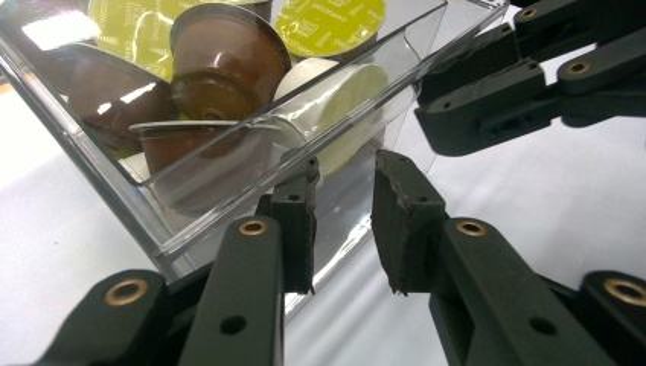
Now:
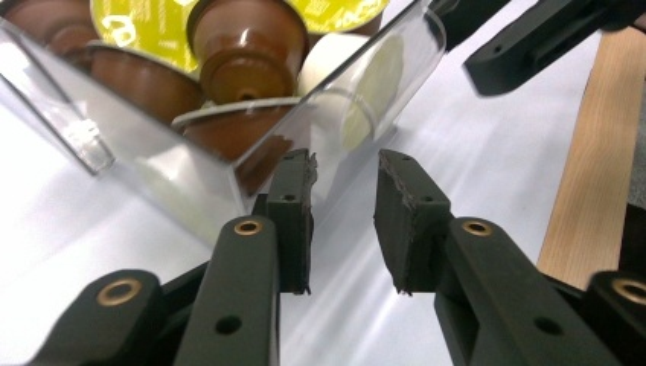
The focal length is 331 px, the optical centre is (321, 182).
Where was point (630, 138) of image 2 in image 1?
out of view
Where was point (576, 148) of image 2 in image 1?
out of view
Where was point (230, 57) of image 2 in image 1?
moved
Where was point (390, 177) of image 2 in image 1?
on the gripper
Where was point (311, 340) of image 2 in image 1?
out of view
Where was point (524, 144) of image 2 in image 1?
out of view
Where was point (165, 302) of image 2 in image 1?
on the gripper
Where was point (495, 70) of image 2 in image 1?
moved
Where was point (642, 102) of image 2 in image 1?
out of view
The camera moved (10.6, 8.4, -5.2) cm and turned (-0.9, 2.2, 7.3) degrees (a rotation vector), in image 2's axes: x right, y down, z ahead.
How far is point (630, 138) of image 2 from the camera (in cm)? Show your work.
Same point in image 1: out of view, so can't triangulate
Estimated depth ≈ 22.9 cm
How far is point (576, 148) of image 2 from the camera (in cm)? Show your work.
Same point in image 1: out of view, so can't triangulate
Estimated depth ≈ 22.1 cm
